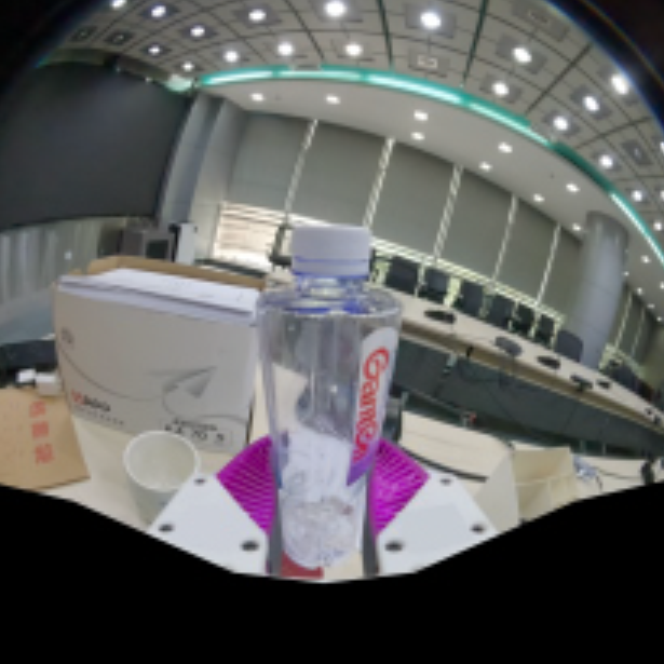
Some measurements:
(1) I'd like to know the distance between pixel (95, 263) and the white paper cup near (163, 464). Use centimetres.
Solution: roughly 35.8cm
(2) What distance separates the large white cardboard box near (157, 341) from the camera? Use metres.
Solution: roughly 0.276m
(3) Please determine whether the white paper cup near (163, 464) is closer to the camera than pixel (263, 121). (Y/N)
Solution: Y
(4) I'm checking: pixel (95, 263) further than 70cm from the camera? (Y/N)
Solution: N
